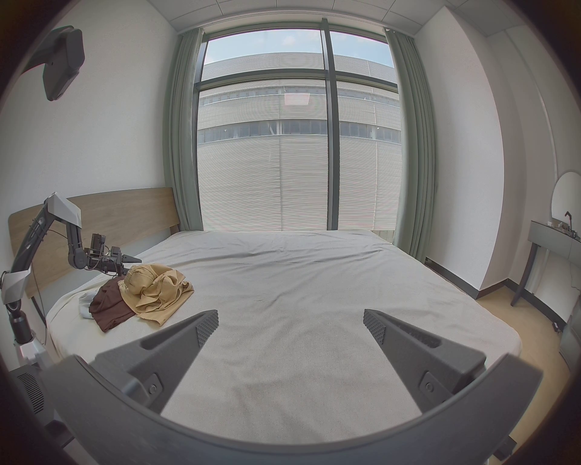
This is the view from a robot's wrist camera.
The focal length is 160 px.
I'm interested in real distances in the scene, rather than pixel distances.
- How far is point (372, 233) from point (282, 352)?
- 4.3 ft
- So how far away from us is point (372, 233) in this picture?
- 4.4 ft
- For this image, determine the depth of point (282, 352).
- 1.1 ft
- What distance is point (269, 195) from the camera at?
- 5.0 ft
